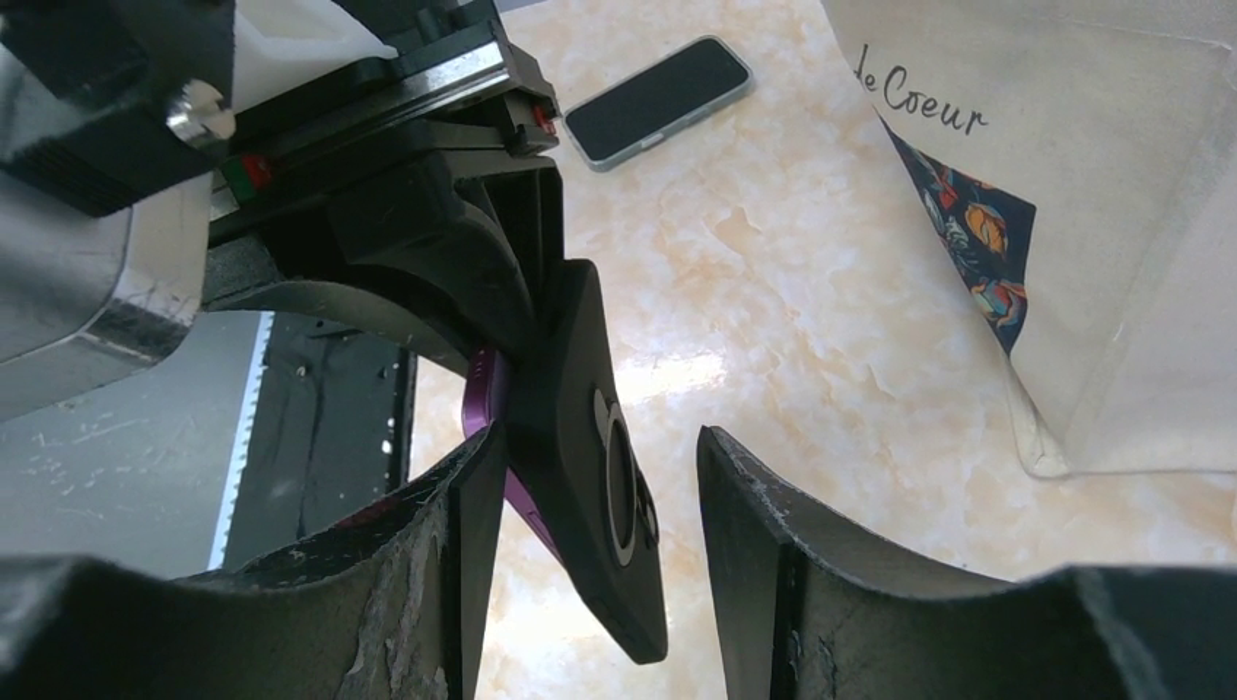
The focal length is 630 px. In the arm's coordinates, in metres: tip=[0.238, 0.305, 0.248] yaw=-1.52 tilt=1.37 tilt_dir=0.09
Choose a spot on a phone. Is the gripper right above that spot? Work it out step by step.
Phone: at (698, 79)
Going straight down, the gripper lands at: (661, 540)
Error right in the picture ≈ 0.029 m
Error up in the picture ≈ 0.389 m
Picture right, in the arm's axes = (cos(yaw), sin(yaw)) = (cos(-1.52), sin(-1.52)) = (0.051, -0.999)
Picture up, in the arm's axes = (-sin(yaw), cos(yaw)) = (0.999, 0.051)
Move = error right × picture right + error up × picture up = 0.029 × (0.051, -0.999) + 0.389 × (0.999, 0.051) = (0.390, -0.009) m
New position = tip + move = (0.238, 0.305) + (0.390, -0.009) = (0.628, 0.296) m
Length of the move = √(0.390² + (-0.009)²) = 0.390 m
Lined up (within 0.02 m)? 0.390 ≥ 0.02, so no
